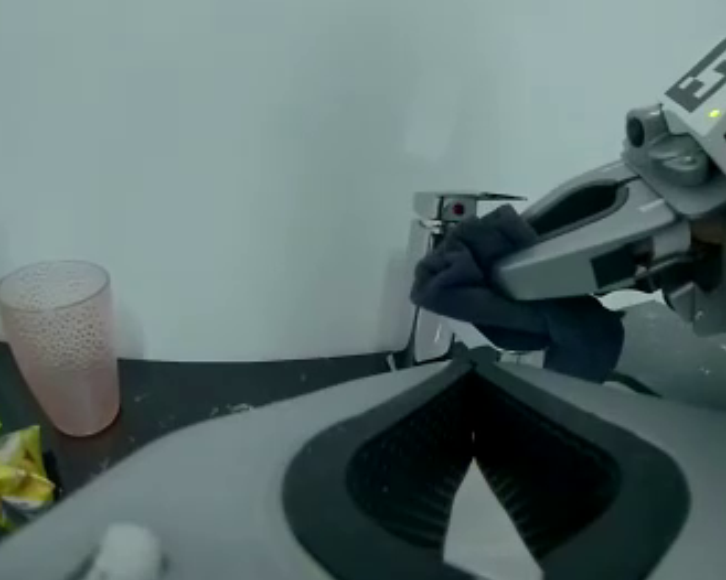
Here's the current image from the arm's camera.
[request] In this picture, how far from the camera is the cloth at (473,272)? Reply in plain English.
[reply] 6.6 inches or so.
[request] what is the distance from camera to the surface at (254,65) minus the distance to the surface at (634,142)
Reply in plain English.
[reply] Roughly 3.7 inches farther from the camera.
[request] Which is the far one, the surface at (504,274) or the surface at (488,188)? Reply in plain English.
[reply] The surface at (488,188) is further.
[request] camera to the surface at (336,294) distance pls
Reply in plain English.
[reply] Around 12.8 inches.
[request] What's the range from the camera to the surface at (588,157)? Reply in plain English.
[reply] It's roughly 13.2 inches from the lens.
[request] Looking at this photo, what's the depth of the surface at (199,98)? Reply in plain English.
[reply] Roughly 9.0 inches from the viewpoint.
